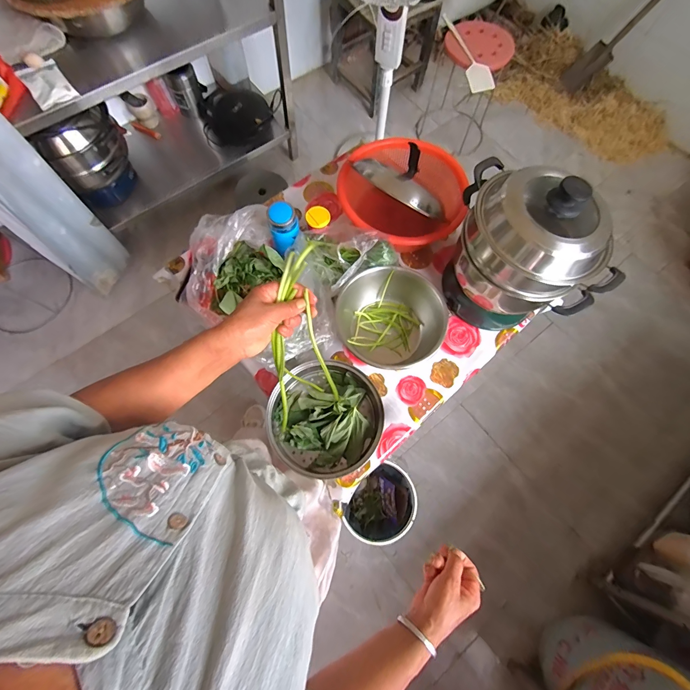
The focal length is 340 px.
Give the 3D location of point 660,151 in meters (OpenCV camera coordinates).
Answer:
(1.647, -1.008, 1.790)

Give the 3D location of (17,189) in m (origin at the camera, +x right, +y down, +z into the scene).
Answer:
(-1.107, -0.525, 1.161)

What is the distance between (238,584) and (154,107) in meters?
2.254

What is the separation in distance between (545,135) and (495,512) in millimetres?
2098

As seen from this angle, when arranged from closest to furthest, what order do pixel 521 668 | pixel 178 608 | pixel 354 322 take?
pixel 178 608
pixel 354 322
pixel 521 668

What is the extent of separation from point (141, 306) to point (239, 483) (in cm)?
162.7

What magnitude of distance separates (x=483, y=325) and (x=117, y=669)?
95.7 cm

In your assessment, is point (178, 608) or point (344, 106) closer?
point (178, 608)

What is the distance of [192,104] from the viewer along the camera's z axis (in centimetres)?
176.5

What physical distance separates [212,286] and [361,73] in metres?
2.131

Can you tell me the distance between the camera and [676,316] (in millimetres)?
1576

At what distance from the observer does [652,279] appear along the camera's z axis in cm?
164.3

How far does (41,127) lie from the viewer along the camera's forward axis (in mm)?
1140

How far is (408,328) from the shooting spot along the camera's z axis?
3.165ft

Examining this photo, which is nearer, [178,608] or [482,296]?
[178,608]

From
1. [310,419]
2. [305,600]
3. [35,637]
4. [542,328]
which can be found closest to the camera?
[35,637]

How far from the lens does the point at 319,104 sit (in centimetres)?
214.0

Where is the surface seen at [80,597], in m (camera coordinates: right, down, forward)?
(-0.144, 0.137, 0.187)

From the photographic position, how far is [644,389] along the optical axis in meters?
1.445

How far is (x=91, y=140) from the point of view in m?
1.312

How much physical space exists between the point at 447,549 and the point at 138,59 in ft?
6.101

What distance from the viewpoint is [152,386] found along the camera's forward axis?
384 millimetres

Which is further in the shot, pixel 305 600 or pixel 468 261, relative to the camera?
pixel 468 261
